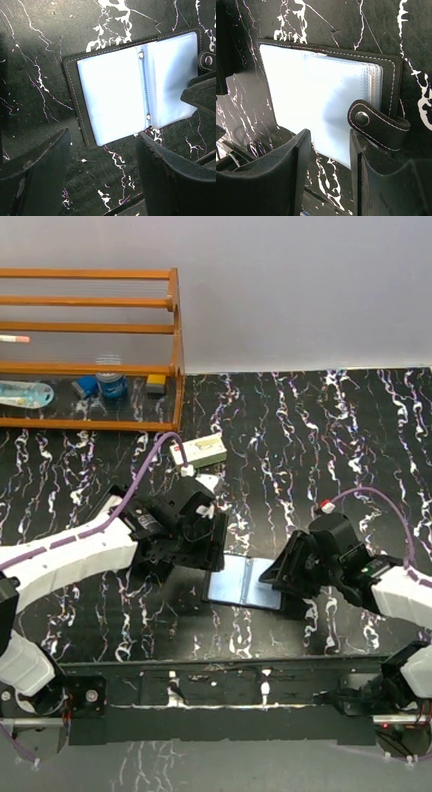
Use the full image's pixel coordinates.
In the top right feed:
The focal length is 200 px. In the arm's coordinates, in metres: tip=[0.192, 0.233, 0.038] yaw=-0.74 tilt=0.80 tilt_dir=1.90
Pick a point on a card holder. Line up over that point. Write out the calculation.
Card holder: at (314, 90)
Spot straight below the gripper: (340, 125)
Error right in the image ~ -0.029 m
Error up in the image ~ 0.022 m
Image right, in the arm's axes = (cos(yaw), sin(yaw)) = (cos(-0.74), sin(-0.74)) = (0.738, -0.674)
Image up, in the arm's axes = (-sin(yaw), cos(yaw)) = (0.674, 0.738)
Move = error right * image right + error up * image up = -0.029 * (0.738, -0.674) + 0.022 * (0.674, 0.738) = (-0.007, 0.036) m
Goal = tip + move = (0.192, 0.233) + (-0.007, 0.036) = (0.185, 0.269) m
Distance to move = sqrt((-0.007)**2 + 0.036**2) = 0.037 m
Already lined up (within 0.02 m)? 0.037 >= 0.02, so no
